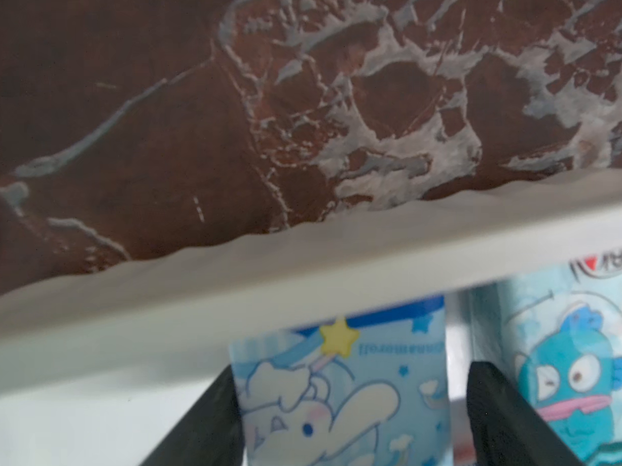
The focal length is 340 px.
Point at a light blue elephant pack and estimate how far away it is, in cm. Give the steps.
Pixel: (335, 429)
Endpoints: (238, 404), (447, 392)
Span in pixels = √((447 - 238)² + (404 - 392)²) = 209 px
Actual span ≈ 4.7 cm
Depth = focal length · actual span / span in pixels = 340 · 4.7 / 209 = 7.6 cm
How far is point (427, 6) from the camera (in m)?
0.099
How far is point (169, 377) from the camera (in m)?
0.101
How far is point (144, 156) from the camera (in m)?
0.095
